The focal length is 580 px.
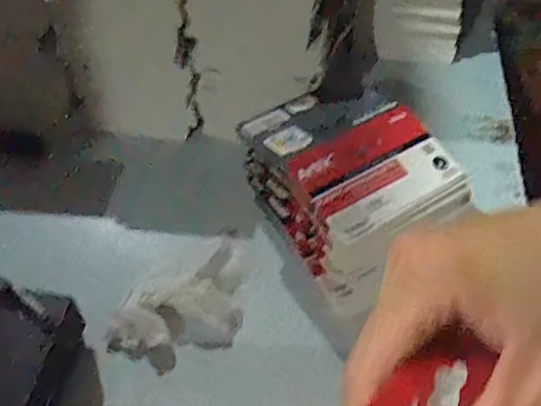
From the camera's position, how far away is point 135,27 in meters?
0.460

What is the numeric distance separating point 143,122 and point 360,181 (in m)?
0.227

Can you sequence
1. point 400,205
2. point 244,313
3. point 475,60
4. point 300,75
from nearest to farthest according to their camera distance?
point 400,205
point 244,313
point 300,75
point 475,60

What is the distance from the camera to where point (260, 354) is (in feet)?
1.280

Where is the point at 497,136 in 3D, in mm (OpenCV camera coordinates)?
(201, -59, 521)

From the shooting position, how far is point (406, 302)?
0.189 meters

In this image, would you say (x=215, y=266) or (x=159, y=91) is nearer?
(x=215, y=266)

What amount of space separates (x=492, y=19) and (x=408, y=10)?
9.6 cm

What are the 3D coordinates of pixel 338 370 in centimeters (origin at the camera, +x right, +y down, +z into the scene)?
(4.4, 10.9, 37.8)

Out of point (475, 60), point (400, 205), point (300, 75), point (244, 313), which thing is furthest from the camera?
point (475, 60)

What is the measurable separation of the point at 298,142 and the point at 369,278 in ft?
0.331

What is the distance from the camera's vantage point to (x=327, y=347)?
389mm

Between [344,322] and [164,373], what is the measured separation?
0.124 meters

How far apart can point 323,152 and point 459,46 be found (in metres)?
0.269

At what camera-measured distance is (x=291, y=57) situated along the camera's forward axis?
468 mm

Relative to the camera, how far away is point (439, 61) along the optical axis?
58.5 cm

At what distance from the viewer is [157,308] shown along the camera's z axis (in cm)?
39.4

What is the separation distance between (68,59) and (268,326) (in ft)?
0.916

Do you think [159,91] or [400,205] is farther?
[159,91]

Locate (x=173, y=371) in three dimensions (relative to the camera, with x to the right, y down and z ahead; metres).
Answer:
(-0.064, 0.111, 0.382)

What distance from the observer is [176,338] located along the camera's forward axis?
39.3 centimetres

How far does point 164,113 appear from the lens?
0.504 m
